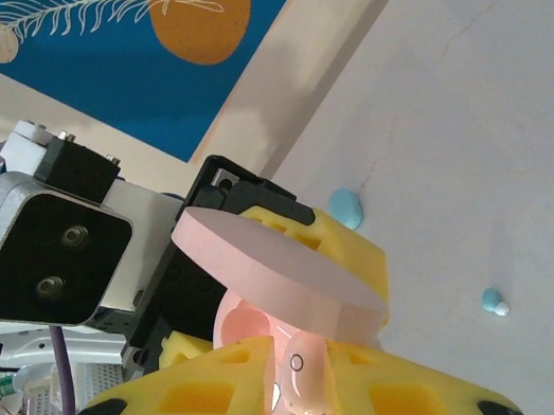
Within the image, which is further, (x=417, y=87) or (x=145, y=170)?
(x=145, y=170)

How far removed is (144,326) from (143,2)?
555 mm

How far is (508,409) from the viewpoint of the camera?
6.0cm

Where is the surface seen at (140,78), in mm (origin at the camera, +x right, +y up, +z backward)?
(-206, 195, -632)

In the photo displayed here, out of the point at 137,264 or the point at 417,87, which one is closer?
the point at 137,264

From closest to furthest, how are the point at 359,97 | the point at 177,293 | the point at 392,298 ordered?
the point at 177,293
the point at 392,298
the point at 359,97

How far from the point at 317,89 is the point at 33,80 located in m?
0.45

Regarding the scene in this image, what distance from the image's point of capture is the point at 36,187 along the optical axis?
0.441ft

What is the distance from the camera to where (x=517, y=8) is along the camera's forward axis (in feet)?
1.60

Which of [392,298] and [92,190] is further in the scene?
[392,298]

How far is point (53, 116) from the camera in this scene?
1.993 ft

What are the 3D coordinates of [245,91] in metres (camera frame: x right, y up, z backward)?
(-0.054, 0.198, -0.711)

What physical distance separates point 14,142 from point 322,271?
128mm

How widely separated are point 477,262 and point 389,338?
128 mm

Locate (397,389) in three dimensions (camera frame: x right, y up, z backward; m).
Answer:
(0.020, -0.031, -0.069)

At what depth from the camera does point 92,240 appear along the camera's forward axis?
0.482 ft

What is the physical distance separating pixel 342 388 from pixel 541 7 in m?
0.56

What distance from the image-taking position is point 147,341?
170mm

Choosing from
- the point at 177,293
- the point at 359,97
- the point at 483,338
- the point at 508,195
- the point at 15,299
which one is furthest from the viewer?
the point at 359,97

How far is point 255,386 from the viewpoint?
68mm

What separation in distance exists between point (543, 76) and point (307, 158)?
35.5cm

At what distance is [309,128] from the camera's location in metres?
0.71

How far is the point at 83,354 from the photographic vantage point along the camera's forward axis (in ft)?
1.46
